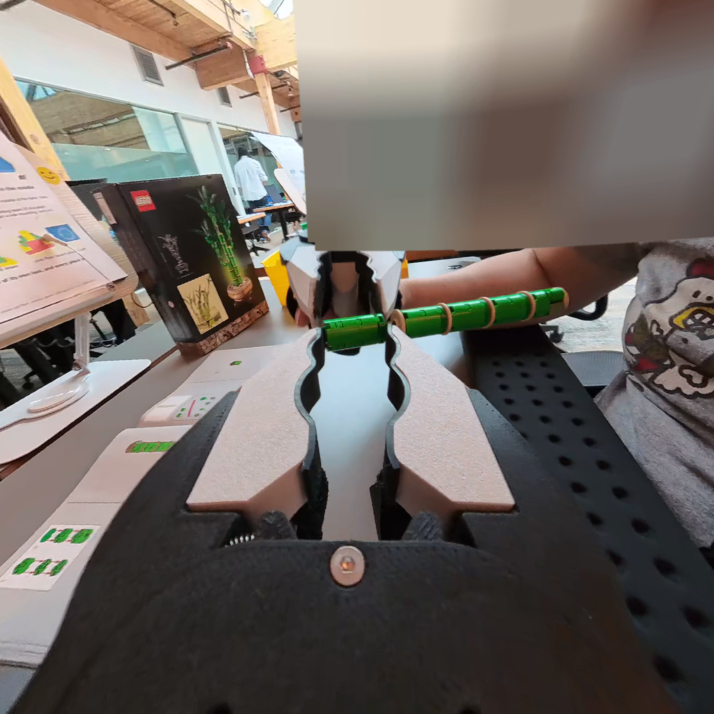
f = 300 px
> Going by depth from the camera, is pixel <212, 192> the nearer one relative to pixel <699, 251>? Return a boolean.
false
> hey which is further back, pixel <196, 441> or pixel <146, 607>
pixel <196, 441>
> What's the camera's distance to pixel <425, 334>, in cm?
16 cm
